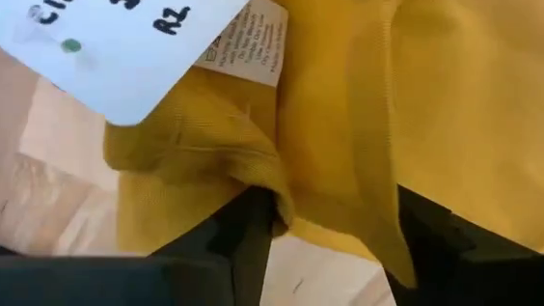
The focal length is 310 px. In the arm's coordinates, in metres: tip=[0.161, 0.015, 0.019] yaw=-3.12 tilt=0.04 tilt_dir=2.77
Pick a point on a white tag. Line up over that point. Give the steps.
White tag: pixel (126, 25)
Where the gripper would land: (321, 189)
Gap right in the image ≈ -0.047 m
Gap up in the image ≈ 0.055 m
Image right, in the arm's axes = (cos(yaw), sin(yaw)) = (cos(-3.12), sin(-3.12)) = (-1.000, -0.022)
Image up, in the arm's axes = (-sin(yaw), cos(yaw)) = (0.022, -1.000)
Move = gap right × image right + gap up × image up = -0.047 × (-1.000, -0.022) + 0.055 × (0.022, -1.000) = (0.048, -0.054) m
Target = tip + move = (0.161, 0.015) + (0.048, -0.054) = (0.209, -0.039) m
Length of the move = √(0.048² + (-0.054)²) = 0.072 m
Already lined up (within 0.02 m)? 0.072 ≥ 0.02, so no
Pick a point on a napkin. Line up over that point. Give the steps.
Napkin: pixel (445, 84)
Where the gripper would land: (321, 189)
Gap right in the image ≈ 0.055 m
Gap up in the image ≈ 0.031 m
Image right, in the arm's axes = (cos(yaw), sin(yaw)) = (cos(-3.12), sin(-3.12)) = (-1.000, -0.022)
Image up, in the arm's axes = (-sin(yaw), cos(yaw)) = (0.022, -1.000)
Move = gap right × image right + gap up × image up = 0.055 × (-1.000, -0.022) + 0.031 × (0.022, -1.000) = (-0.054, -0.032) m
Target = tip + move = (0.161, 0.015) + (-0.054, -0.032) = (0.107, -0.017) m
Length of the move = √((-0.054)² + (-0.032)²) = 0.063 m
Already lined up (within 0.02 m)? 0.063 ≥ 0.02, so no
